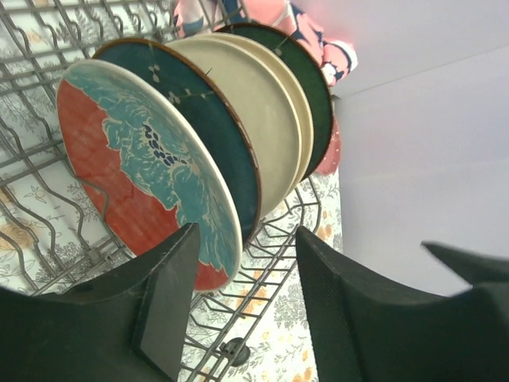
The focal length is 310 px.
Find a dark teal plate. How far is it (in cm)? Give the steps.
Location: (172, 75)
Endpoints: (127, 38), (260, 201)
Size in the image = √((260 − 127)² + (201 − 38)²) = 210 px
Physical size ≈ 15.9 cm
Distance = focal length × physical size ÷ size in the image = 310 × 15.9 ÷ 210 = 23.5 cm
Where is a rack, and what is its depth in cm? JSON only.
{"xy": [57, 246], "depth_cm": 31.1}
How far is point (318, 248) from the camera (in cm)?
10.8
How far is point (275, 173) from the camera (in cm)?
33.1
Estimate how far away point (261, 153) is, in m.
0.33
